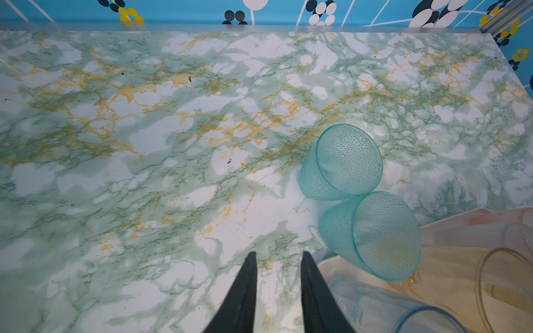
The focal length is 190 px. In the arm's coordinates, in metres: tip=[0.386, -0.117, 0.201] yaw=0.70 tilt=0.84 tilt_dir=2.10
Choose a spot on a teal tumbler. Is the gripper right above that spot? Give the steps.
Teal tumbler: at (352, 224)
Spot straight below the gripper: (252, 241)
Offset right in the image ≈ 0.091 m
Offset up in the image ≈ 0.018 m
Image right, in the arm's axes = (cos(yaw), sin(yaw)) = (cos(0.70), sin(0.70)) = (0.765, 0.644)
Image up, in the arm's axes = (-sin(yaw), cos(yaw)) = (-0.644, 0.765)
Move = offset right · image right + offset up · image up = 0.091 · (0.765, 0.644) + 0.018 · (-0.644, 0.765) = (0.058, 0.072) m
Target = tip + move = (0.386, -0.117) + (0.058, 0.072) = (0.444, -0.045) m
Length of the move = √(0.058² + 0.072²) = 0.092 m
Lined up (within 0.02 m)? 0.092 ≥ 0.02, so no
